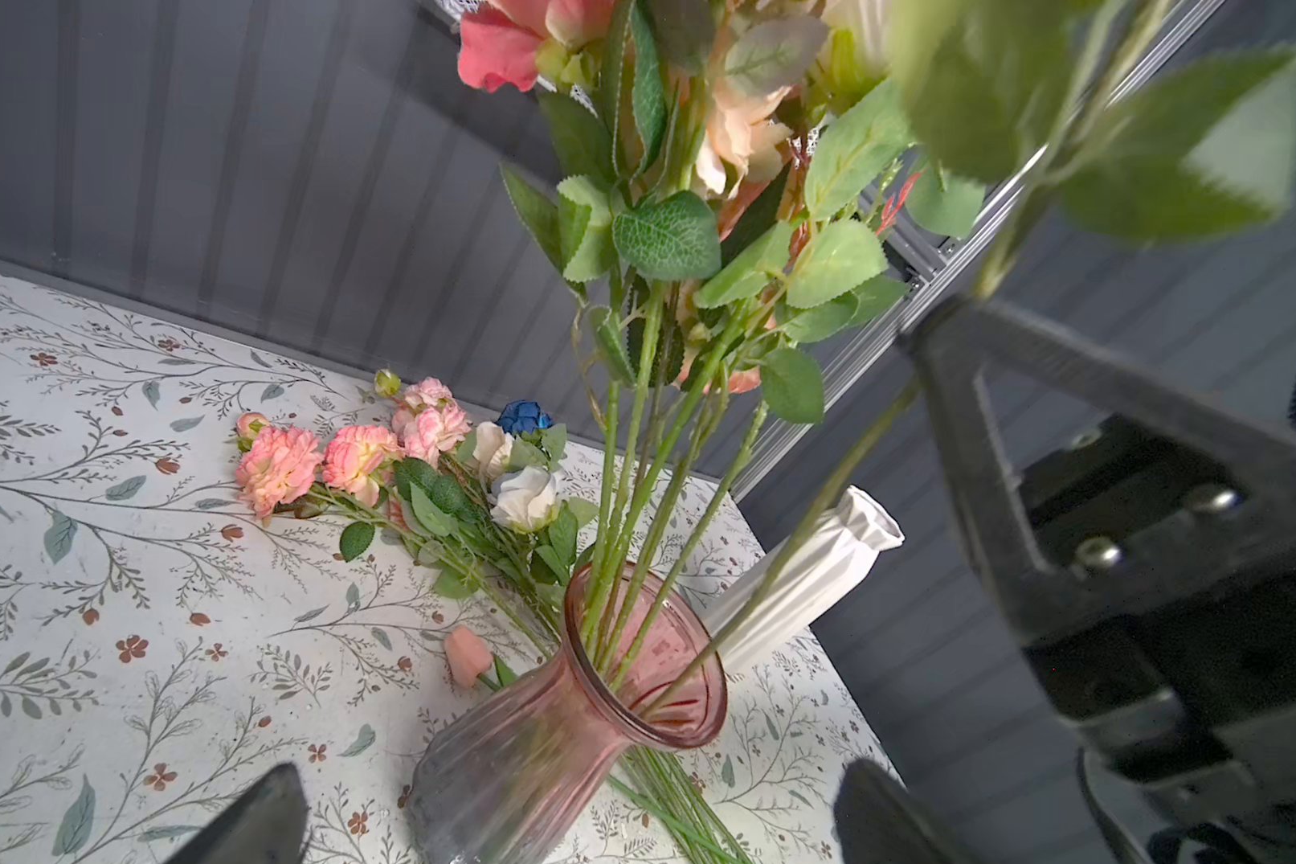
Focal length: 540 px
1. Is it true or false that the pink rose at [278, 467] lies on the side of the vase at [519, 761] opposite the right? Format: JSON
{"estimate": "true"}
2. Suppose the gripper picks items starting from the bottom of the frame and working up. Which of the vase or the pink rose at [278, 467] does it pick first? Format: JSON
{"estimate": "the vase"}
